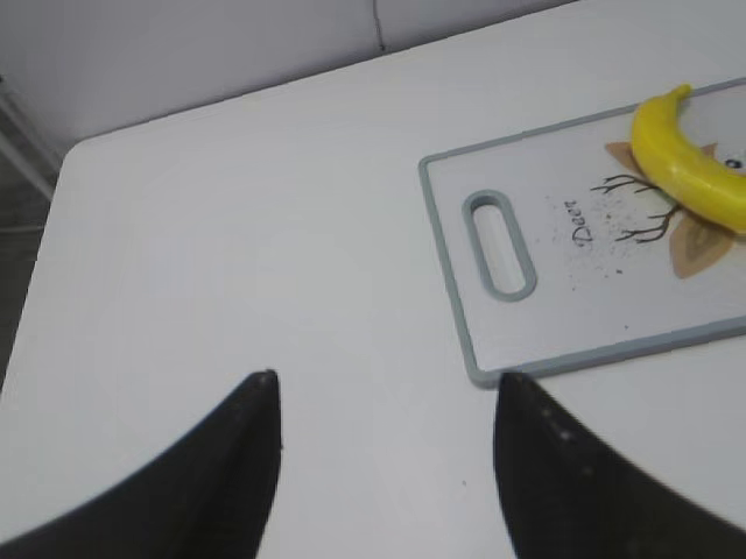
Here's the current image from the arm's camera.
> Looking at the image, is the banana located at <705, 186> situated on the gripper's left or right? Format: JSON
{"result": "right"}
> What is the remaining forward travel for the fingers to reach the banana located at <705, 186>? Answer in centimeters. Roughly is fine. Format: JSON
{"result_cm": 30}
